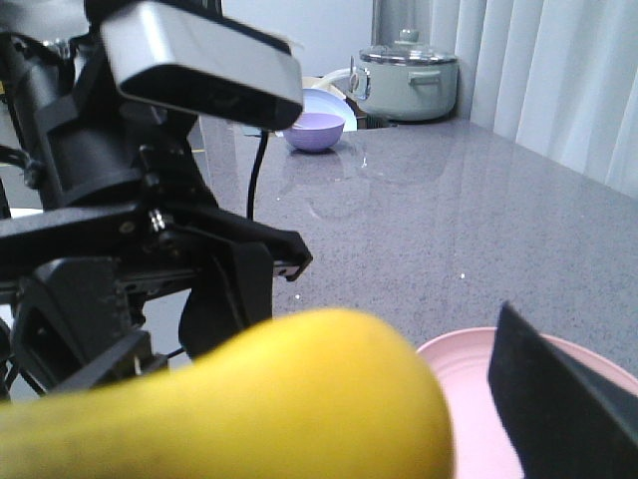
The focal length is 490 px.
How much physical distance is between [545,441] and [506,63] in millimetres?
1091

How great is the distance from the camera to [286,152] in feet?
3.245

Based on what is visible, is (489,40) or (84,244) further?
(489,40)

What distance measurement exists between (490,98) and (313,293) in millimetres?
800

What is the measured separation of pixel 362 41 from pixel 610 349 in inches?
55.38

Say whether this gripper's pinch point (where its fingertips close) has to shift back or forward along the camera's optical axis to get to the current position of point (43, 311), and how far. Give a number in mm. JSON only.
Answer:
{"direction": "forward", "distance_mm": 31}

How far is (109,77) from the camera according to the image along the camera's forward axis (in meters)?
0.168

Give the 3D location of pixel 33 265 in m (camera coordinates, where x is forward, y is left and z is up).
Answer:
(0.157, 0.090, -0.012)

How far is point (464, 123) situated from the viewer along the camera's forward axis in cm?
120.1

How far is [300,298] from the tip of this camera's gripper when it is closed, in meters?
0.416

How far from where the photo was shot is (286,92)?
0.575 feet

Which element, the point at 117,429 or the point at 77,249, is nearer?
the point at 117,429

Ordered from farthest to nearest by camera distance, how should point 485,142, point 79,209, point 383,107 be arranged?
point 383,107
point 485,142
point 79,209

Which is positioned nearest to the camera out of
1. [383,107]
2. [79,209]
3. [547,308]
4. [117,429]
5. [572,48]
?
[117,429]

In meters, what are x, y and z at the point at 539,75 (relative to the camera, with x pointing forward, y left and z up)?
(0.949, -0.429, 0.292)

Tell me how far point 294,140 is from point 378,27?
784 mm

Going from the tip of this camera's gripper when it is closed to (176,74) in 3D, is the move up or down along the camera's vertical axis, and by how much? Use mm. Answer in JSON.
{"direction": "up", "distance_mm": 78}

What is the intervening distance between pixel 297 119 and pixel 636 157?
2.479ft

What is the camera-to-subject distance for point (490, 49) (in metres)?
1.095

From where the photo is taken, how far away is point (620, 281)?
1.856 ft

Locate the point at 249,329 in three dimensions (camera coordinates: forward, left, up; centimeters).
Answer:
(19.8, 2.7, -4.1)

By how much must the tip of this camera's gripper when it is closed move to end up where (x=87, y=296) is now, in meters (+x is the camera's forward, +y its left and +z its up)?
(0.031, 0.071, 0.011)

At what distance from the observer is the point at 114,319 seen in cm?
14.9

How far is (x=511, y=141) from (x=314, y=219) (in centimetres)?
57.8

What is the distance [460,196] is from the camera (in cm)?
78.9

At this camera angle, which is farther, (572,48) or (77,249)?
(572,48)

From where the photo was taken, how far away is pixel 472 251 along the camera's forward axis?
24.67 inches
